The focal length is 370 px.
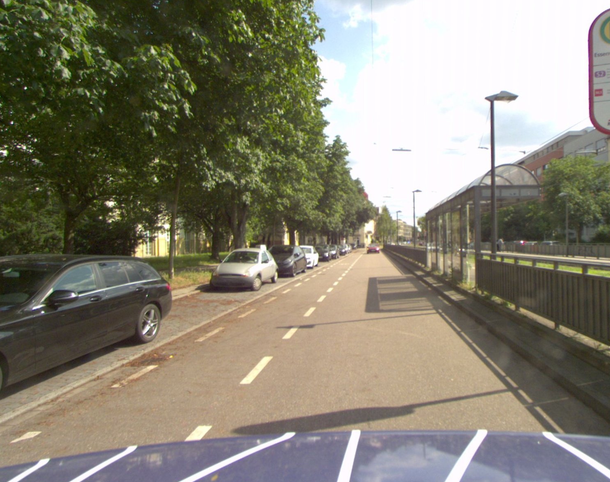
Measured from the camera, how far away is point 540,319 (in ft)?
16.8

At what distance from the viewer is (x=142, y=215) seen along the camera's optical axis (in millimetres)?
27144

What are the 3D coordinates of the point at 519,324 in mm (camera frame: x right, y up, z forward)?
(3531, -1366, 5663)

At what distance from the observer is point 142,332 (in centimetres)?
655

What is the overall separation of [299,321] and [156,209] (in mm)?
20721

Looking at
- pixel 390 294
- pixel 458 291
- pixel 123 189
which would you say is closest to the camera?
pixel 458 291

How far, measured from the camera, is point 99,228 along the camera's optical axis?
29.5 meters

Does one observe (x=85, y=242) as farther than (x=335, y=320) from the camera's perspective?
Yes

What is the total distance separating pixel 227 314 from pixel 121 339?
137 inches

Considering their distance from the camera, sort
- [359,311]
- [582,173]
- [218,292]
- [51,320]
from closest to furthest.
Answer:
1. [51,320]
2. [359,311]
3. [218,292]
4. [582,173]

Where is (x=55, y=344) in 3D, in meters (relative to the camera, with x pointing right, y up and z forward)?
(-2.84, -1.20, 4.79)

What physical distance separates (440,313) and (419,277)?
706cm

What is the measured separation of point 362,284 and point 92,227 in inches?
915

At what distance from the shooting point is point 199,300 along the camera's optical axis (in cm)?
1193

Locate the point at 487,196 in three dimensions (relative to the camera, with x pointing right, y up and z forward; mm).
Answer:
(4423, 1071, 8458)

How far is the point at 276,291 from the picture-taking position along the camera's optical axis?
13.8m

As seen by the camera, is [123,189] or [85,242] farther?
[85,242]

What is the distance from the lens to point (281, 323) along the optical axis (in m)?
8.21

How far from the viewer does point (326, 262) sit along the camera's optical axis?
31.4 m

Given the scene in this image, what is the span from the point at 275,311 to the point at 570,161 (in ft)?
172

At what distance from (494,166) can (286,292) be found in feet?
27.1

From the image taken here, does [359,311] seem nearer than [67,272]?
No

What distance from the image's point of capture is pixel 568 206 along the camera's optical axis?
38.7m
